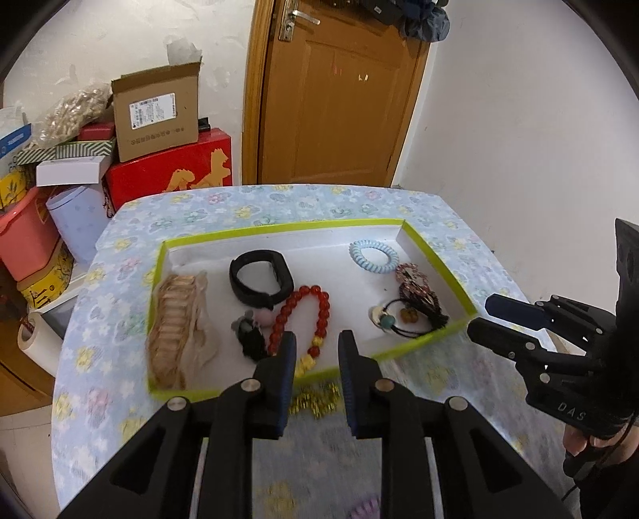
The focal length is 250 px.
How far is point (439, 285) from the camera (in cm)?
24.6
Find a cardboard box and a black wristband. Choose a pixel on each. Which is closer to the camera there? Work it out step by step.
Cardboard box: at (154, 102), depth ≈ 41.4 cm
Black wristband: at (258, 300), depth ≈ 19.7 cm
Depths: 19.7 < 41.4
Closer: black wristband
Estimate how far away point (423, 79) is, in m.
0.918
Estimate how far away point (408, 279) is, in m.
0.245
